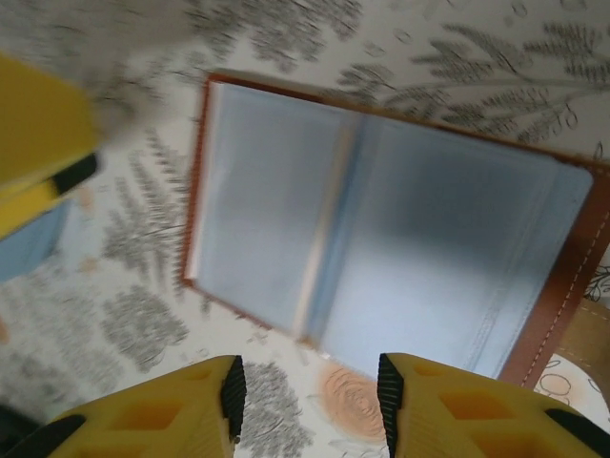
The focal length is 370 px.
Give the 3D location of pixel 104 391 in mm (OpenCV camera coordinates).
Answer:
(-143, 114, 259)

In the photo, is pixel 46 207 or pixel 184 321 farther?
pixel 184 321

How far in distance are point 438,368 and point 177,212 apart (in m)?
0.15

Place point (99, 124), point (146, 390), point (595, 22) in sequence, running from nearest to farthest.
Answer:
point (146, 390), point (595, 22), point (99, 124)

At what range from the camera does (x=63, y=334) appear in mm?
266

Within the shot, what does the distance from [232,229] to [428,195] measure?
84mm

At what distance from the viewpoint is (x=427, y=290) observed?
0.429ft

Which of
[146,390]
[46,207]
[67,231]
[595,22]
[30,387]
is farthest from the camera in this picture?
[30,387]

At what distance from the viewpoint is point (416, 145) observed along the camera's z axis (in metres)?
0.12

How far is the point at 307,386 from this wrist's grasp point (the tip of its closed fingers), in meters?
0.09

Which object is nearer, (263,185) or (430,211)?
(430,211)

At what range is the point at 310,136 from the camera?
5.61 inches

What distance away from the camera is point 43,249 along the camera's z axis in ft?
0.77

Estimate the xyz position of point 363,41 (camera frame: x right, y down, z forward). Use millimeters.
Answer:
(20, -67, 133)

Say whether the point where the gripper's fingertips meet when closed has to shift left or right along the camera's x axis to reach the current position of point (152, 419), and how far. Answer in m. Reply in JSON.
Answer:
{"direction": "left", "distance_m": 0.031}

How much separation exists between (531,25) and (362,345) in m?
0.12

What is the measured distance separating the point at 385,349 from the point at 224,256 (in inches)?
3.13

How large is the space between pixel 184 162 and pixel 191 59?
0.05 metres

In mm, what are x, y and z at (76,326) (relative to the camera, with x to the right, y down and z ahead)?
(-161, 68, 256)

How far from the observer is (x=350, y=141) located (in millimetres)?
132

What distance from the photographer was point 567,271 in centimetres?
11.6

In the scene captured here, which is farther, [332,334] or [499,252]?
[332,334]

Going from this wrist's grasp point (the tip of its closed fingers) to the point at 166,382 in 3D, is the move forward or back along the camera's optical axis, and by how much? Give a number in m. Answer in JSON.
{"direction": "back", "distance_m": 0.019}

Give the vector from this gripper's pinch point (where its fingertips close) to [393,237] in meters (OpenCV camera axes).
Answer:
(0.029, -0.033, 0.039)

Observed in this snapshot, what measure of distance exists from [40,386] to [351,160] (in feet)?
1.06

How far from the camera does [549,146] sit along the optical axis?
0.12m

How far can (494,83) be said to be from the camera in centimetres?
11.8
